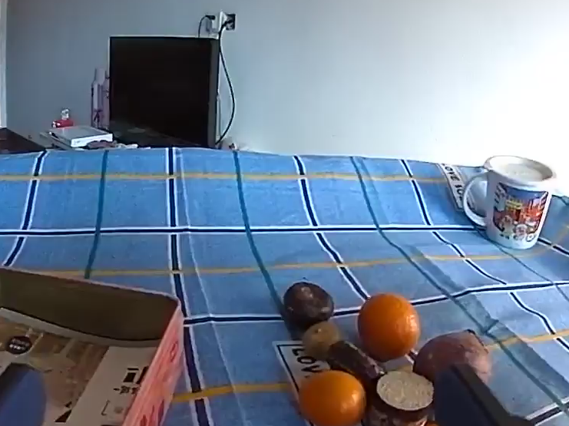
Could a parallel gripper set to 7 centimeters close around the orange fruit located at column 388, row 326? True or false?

true

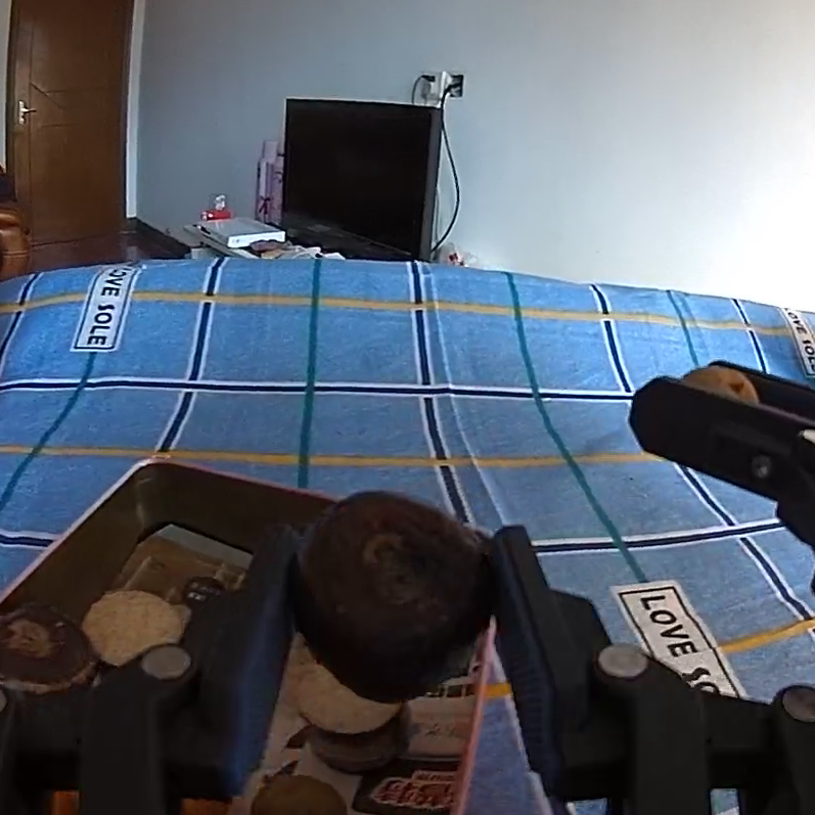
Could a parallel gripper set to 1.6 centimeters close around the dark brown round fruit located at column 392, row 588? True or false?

false

